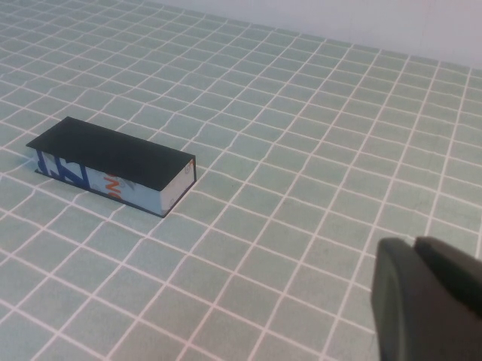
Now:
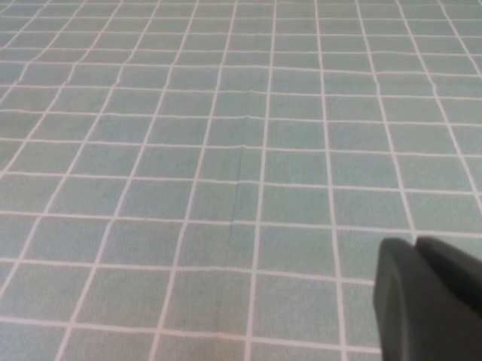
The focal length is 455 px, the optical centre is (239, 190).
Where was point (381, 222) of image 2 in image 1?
out of view
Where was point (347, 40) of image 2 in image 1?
out of view
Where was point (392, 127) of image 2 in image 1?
out of view
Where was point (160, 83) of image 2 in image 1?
[337, 180]
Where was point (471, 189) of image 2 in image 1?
out of view
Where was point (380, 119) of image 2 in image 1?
out of view
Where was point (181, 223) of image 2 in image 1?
[333, 317]
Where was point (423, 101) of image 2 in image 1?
out of view
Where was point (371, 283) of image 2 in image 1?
out of view
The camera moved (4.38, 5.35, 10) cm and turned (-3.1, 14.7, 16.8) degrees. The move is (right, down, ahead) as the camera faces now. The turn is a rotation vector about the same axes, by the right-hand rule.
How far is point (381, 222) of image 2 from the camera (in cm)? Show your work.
Match in image 1: out of view, so can't triangulate
Depth by eye ≈ 32.0 cm
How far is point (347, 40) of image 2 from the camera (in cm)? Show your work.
Match in image 1: out of view, so can't triangulate
Depth by eye ≈ 53.2 cm
